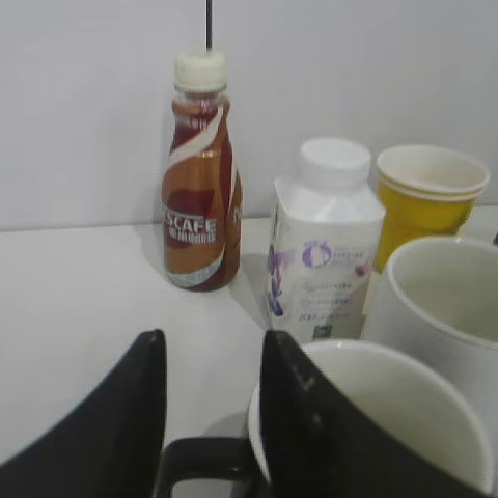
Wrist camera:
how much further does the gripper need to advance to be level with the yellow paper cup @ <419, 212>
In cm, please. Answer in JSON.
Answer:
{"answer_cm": 22.3}
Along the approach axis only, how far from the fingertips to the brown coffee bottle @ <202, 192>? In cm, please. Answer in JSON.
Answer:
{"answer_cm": 21.6}
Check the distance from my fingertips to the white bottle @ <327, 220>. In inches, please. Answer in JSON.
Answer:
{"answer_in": 6.8}
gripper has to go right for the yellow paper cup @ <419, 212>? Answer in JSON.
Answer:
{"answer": true}
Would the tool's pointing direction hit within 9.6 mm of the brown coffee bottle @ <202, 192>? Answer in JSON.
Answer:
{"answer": false}
